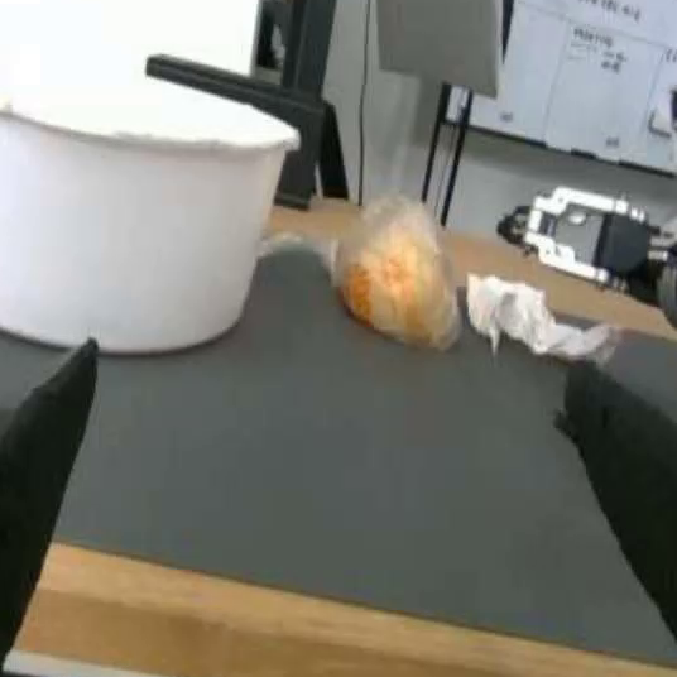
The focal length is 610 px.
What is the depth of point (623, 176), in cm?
295.9
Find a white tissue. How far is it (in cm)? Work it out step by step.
Location: (512, 310)
Opposite edges: (538, 354), (545, 297)
Size in pixels = √((545 − 538)² + (354 − 297)²) = 57 px
True size ≈ 4.2 cm
Distance = focal length × true size / size in pixels = 610 × 4.2 / 57 = 44.9 cm
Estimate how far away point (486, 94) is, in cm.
170.7
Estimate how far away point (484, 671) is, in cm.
19.5
